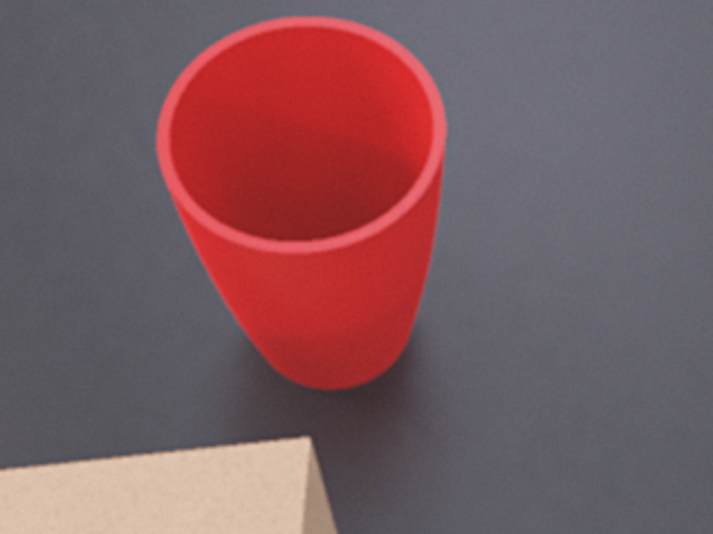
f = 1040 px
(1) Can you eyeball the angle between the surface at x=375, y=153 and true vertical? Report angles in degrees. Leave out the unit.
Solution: 5
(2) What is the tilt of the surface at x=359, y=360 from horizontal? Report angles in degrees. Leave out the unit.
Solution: 82
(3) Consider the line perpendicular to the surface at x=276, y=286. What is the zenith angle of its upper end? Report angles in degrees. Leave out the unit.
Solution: 88
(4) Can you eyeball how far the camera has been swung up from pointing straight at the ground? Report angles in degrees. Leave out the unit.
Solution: 30
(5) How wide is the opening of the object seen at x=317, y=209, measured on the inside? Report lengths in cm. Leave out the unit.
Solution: 5.4
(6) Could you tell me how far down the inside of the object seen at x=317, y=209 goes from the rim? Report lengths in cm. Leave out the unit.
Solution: 7.6
